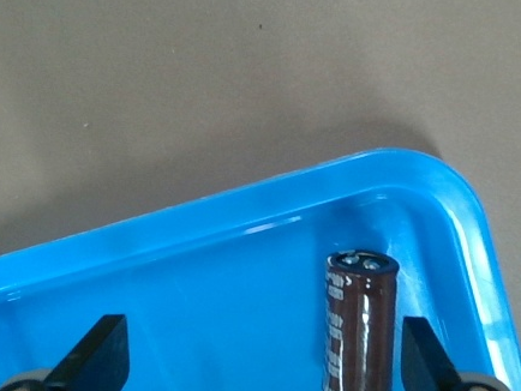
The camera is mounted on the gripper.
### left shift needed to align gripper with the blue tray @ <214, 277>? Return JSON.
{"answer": true}

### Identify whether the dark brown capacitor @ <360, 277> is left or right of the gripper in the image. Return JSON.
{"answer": "right"}

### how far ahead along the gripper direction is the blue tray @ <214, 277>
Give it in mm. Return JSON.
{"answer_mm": 47}

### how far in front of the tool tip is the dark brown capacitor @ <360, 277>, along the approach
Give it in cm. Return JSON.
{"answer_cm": 1.5}

